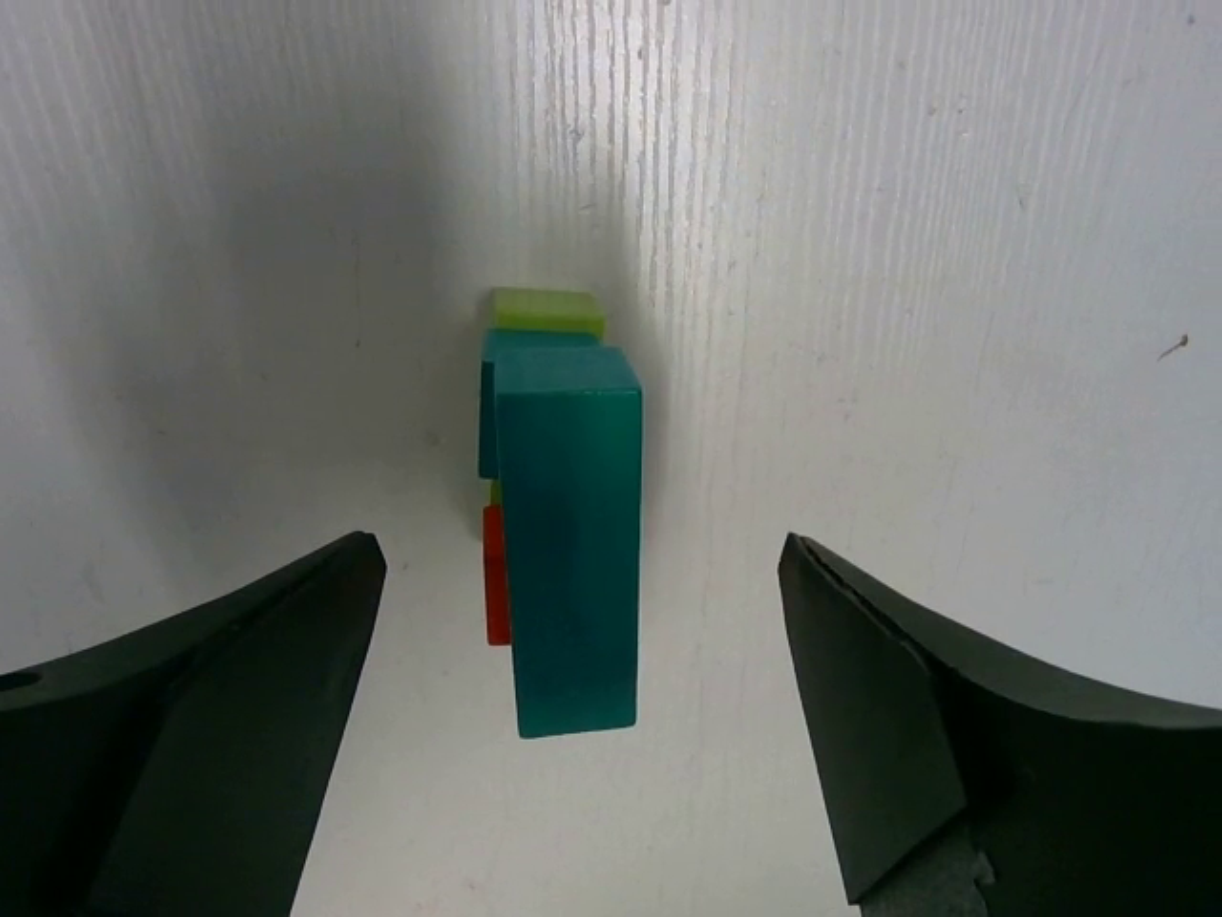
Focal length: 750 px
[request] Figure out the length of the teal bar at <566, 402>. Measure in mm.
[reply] 78 millimeters or so.
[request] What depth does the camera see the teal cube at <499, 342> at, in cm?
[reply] I'd estimate 15.9 centimeters.
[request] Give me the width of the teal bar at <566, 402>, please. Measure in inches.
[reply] 0.9 inches
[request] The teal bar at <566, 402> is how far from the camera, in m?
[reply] 0.125 meters.
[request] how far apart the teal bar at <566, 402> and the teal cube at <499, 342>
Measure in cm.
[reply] My estimate is 4.1 centimeters.
